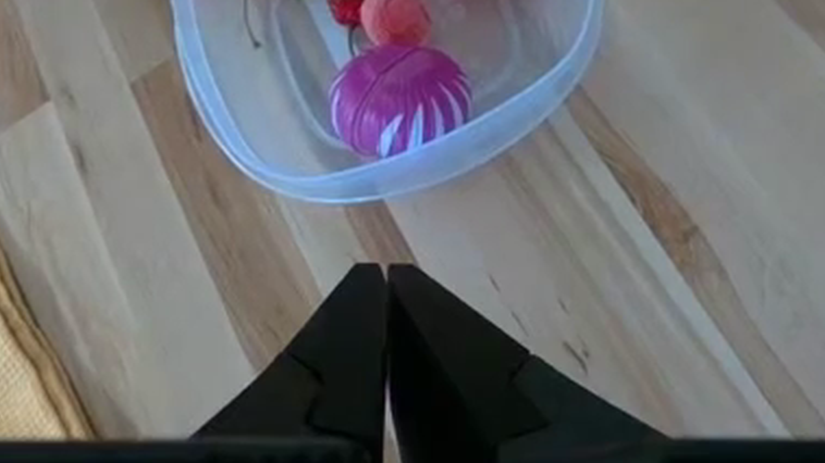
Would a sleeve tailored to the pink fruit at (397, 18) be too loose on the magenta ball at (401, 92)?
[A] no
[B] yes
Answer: A
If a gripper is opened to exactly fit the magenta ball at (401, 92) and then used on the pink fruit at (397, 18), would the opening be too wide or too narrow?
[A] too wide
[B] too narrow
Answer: A
